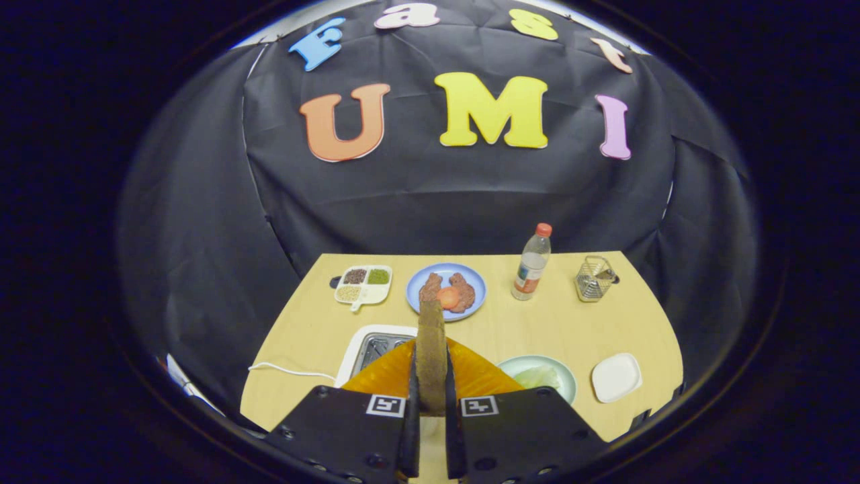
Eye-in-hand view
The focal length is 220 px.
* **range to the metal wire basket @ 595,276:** 427 millimeters
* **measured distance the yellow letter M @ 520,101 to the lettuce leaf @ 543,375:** 841 millimeters
